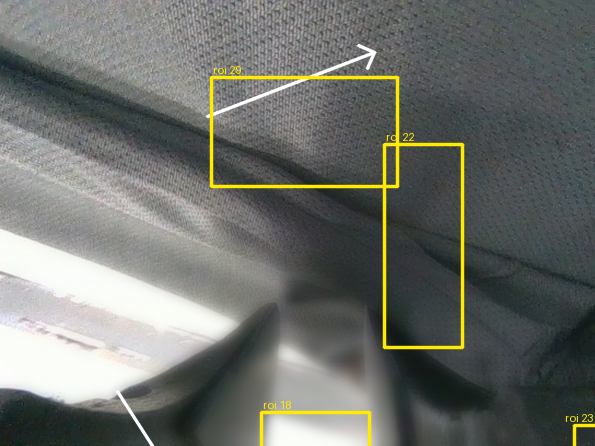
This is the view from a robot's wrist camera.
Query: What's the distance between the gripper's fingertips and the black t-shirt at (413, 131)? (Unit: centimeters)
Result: 8.0
